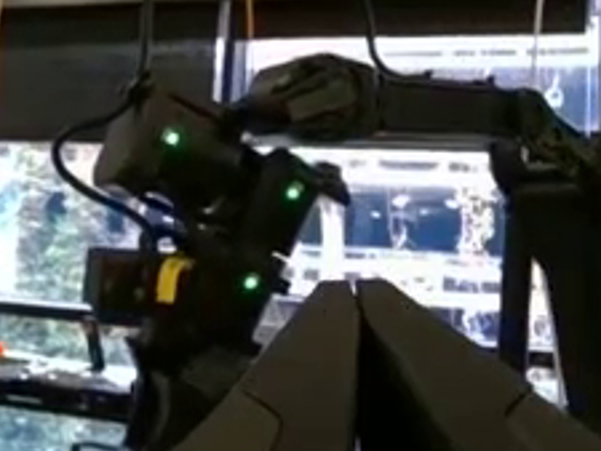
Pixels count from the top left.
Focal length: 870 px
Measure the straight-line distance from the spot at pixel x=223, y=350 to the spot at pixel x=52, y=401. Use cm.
Close to 183.2 cm.
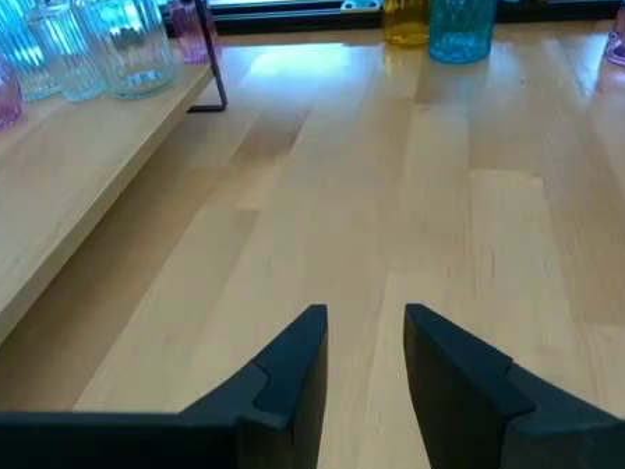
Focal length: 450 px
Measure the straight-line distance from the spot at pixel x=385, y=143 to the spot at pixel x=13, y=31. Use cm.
Close to 30.8 cm.
